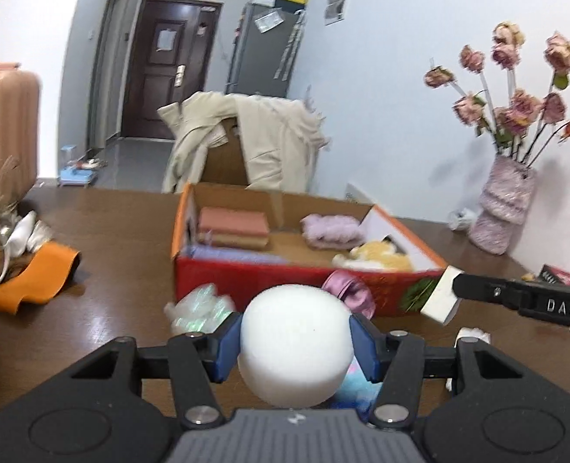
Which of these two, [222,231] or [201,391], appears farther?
[222,231]

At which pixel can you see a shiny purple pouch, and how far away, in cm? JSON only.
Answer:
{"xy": [350, 292], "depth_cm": 30.8}

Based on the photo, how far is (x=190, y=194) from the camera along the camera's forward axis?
0.46 meters

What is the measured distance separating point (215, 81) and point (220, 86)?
10.4cm

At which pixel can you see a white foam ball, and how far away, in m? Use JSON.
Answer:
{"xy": [296, 344], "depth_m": 0.116}

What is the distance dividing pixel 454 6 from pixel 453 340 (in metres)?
1.19

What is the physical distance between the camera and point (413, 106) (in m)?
1.16

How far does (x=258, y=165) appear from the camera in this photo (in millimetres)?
1108

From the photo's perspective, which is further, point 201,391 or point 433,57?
point 433,57

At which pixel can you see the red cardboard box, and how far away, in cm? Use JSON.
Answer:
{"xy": [256, 276], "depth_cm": 30.3}

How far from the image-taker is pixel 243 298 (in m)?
0.31

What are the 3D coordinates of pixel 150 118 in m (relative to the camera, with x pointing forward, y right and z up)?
(4.122, -1.904, 1.598)

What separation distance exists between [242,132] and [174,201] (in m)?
0.58

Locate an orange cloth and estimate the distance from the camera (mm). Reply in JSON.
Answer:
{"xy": [35, 277], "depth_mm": 284}

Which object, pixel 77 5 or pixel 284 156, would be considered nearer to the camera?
pixel 284 156

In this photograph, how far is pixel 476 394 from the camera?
0.189 feet

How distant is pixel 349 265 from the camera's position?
0.38 meters

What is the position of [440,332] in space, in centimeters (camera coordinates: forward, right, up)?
(36.6, 19.8, -12.8)

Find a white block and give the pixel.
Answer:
(445, 298)

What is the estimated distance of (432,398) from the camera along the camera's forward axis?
0.26 meters

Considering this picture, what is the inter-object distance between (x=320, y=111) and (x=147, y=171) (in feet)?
6.17

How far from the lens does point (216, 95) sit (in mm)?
1049
